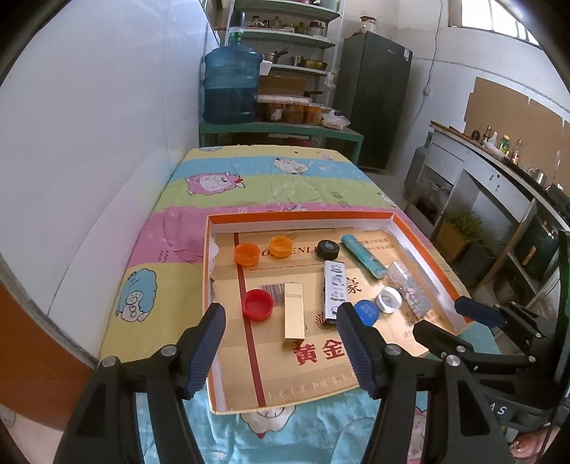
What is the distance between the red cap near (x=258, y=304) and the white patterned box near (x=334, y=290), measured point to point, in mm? Approx. 80 millimetres
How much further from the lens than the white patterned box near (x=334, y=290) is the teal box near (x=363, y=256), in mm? Approx. 49 millimetres
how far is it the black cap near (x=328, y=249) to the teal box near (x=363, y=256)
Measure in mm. Approx. 48 millimetres
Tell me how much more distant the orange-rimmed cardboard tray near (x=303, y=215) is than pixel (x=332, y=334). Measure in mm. Approx. 103 millimetres
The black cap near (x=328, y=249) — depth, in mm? Approx. 274 millimetres
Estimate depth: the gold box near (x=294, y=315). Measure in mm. Approx. 192 millimetres
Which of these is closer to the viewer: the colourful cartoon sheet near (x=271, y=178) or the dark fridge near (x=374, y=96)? The colourful cartoon sheet
